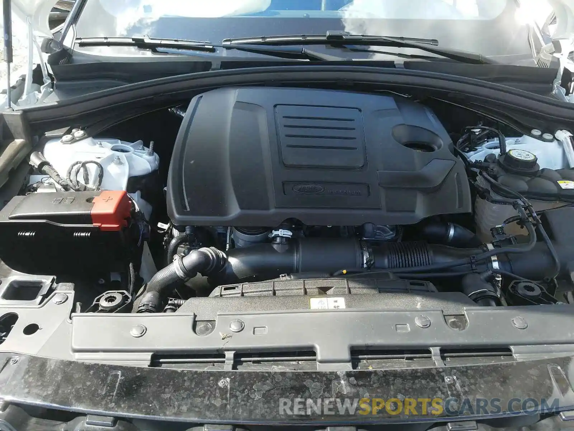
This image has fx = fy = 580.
**Question:** Can you tell how far the black engine cover at pixel <312, 161> is from the camera?
A) 1.22 metres B) 2.67 metres C) 1.81 metres
**Answer:** A

**Question:** Could you estimate how far the red positive terminal cover at pixel <111, 210> is from the camera?
A) 4.65 metres B) 2.35 metres C) 1.19 metres
**Answer:** C

**Question:** Determine whether the spot at <106, 12> or the black cable at pixel <534, 219> is closer to the camera.
A) the black cable at pixel <534, 219> B) the spot at <106, 12>
**Answer:** A

**Question:** What's the depth to the intake pipe elbow at pixel <180, 276>?
A) 2.33 metres B) 1.20 metres C) 0.62 metres
**Answer:** B

**Question:** Is the spot at <17, 166> or is the spot at <97, 341> the farther one from the camera?
A) the spot at <17, 166> B) the spot at <97, 341>
**Answer:** A

**Question:** So how far away from us is the spot at <322, 293> in this picture?
A) 1.15 metres B) 1.72 metres
**Answer:** A

